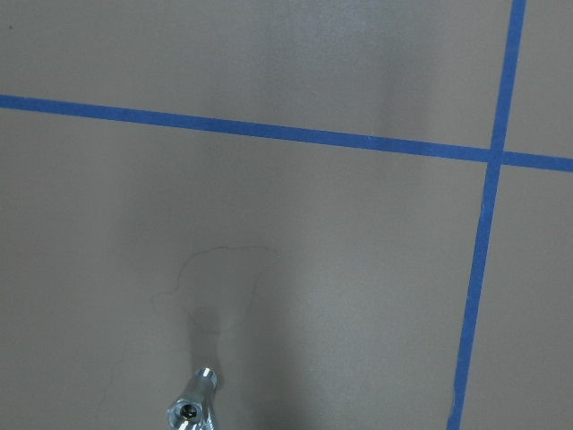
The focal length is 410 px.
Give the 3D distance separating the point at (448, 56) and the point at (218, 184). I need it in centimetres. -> 20.0 cm
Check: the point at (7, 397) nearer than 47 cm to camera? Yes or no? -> yes
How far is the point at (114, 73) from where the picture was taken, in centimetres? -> 31.9 cm
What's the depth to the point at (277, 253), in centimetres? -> 32.6 cm
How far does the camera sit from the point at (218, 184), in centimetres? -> 32.3 cm
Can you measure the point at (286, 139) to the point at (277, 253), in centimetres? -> 8.9 cm
